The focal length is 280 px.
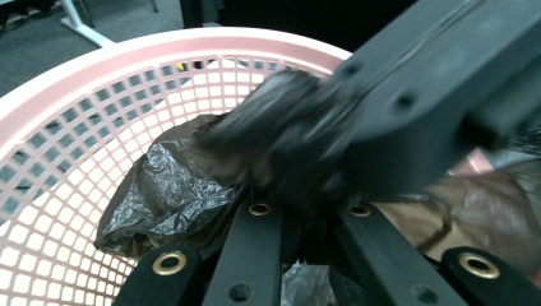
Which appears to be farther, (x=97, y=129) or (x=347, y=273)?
(x=97, y=129)

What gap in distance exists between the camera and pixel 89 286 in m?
0.197

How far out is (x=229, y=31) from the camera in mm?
208

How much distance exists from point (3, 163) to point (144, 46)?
0.107 meters

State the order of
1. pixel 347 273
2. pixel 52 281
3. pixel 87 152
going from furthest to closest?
pixel 87 152 → pixel 52 281 → pixel 347 273

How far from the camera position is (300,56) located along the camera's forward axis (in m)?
0.213

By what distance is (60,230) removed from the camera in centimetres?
18.4

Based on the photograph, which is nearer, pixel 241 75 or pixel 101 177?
pixel 101 177

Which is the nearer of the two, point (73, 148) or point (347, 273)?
point (347, 273)

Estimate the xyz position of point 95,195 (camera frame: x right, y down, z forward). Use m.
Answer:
(-0.132, 0.032, 0.207)

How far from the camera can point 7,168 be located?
15.4 centimetres

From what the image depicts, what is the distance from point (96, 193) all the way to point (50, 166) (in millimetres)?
43

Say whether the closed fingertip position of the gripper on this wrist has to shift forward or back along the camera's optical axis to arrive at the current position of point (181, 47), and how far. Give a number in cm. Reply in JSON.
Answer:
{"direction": "forward", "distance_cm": 8.8}

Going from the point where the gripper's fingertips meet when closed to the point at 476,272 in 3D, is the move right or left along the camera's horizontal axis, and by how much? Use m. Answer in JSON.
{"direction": "right", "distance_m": 0.034}

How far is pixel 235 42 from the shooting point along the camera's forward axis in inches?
8.18

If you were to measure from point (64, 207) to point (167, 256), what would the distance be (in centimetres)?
16.9

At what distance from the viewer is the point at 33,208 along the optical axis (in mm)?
168

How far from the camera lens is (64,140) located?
0.187 metres

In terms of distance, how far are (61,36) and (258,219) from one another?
2.193m

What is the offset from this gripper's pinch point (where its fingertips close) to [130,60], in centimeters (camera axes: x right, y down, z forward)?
(-10.7, -7.2, 7.8)

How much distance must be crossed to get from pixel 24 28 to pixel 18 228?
222.9 cm

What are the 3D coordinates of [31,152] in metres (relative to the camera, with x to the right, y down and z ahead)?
(-0.140, -0.001, 0.160)

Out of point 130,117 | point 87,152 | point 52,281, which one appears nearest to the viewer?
point 52,281

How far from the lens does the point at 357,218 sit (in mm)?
74

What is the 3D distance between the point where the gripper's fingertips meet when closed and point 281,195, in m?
0.037

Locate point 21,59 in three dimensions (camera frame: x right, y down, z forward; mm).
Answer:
(-1388, -523, 1530)

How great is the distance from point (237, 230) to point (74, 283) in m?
0.183
